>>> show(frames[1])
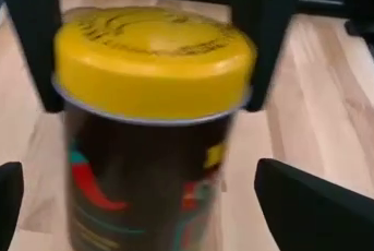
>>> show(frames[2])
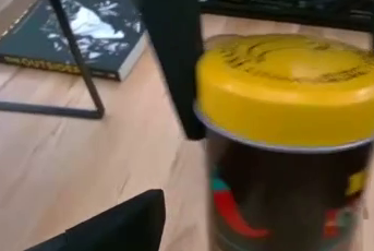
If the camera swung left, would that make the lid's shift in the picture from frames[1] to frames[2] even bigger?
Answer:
yes
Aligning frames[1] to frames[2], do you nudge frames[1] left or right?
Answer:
right
